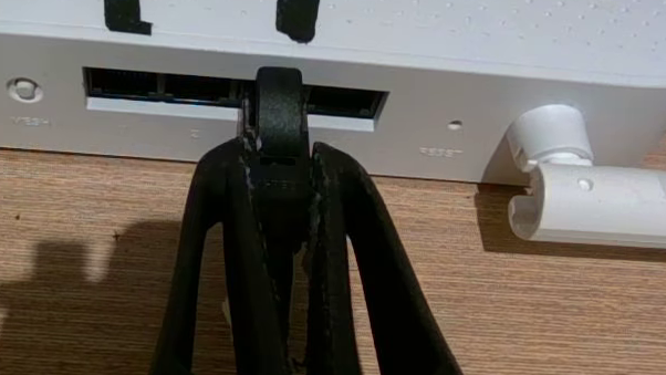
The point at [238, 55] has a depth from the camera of 13.6 cm.
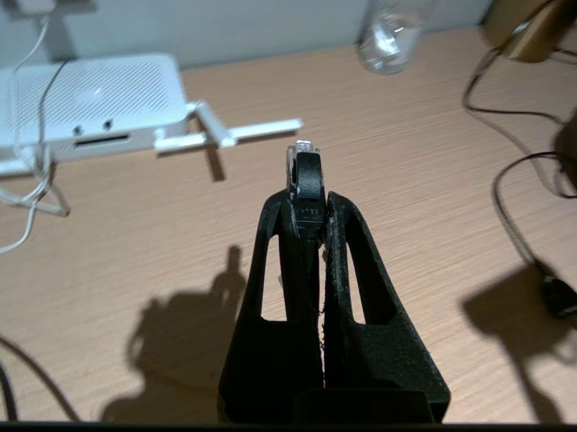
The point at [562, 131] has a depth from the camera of 53.7 cm.
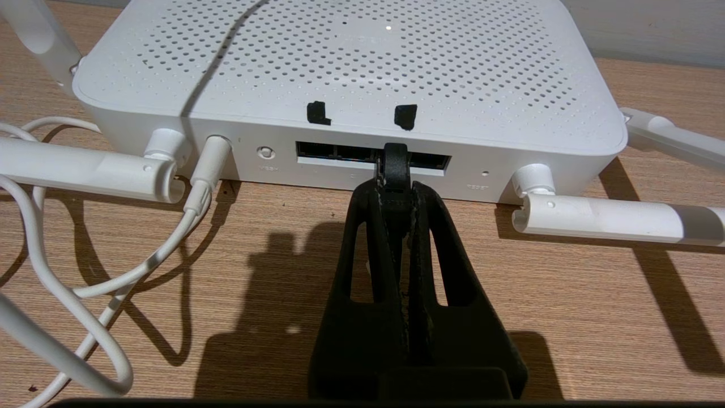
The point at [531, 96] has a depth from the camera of 15.3 cm.
